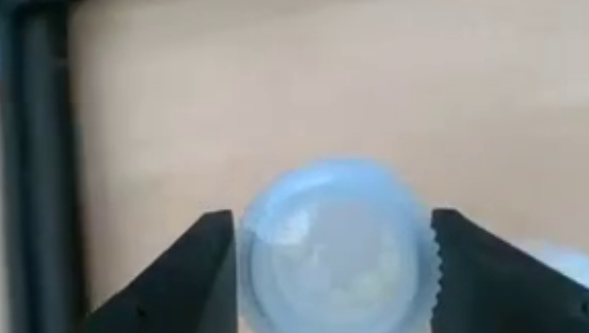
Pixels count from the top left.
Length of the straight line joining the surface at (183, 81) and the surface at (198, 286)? 15.6 cm
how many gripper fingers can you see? Two gripper fingers are visible.
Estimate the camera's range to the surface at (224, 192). 21.9 cm
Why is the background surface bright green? It isn't green, it's a plain beige.
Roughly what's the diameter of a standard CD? A standard CD is 12 cm across.
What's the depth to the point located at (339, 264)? 10.1 cm
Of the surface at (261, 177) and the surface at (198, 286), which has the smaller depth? the surface at (198, 286)
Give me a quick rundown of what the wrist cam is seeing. Two dark gripper fingers are on either side of a round, translucent pale-blue object with a ridged edge. Behind it is a plain beige surface with a dark vertical edge on the left, and part of another pale object shows at the lower right. The image is fairly blurry.
